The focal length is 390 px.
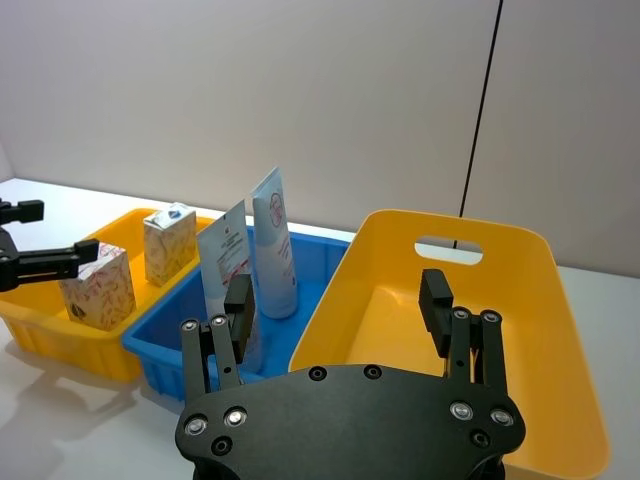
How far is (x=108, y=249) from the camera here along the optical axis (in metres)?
0.399

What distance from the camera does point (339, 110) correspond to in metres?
0.534

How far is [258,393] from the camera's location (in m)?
0.117

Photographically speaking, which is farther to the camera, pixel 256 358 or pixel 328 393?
pixel 256 358

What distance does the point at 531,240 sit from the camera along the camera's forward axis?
392mm

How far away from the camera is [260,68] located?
54.1 cm

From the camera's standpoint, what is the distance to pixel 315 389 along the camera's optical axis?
0.387 feet

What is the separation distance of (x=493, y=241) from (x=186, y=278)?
324 millimetres

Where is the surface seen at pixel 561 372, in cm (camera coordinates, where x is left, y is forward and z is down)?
(-17.7, 28.8, 10.0)

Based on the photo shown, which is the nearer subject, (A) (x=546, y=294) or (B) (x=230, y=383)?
(B) (x=230, y=383)

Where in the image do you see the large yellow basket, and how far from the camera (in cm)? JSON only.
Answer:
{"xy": [559, 330], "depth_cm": 31.1}

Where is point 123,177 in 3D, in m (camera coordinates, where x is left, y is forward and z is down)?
(0.374, 0.736, -0.114)

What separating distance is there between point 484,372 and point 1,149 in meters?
1.004

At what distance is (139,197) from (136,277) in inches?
11.14

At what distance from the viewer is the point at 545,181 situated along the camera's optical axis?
0.490 m

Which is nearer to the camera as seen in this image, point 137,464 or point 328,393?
point 328,393

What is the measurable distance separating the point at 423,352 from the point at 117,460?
0.969 ft

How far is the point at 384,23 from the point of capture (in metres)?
0.461
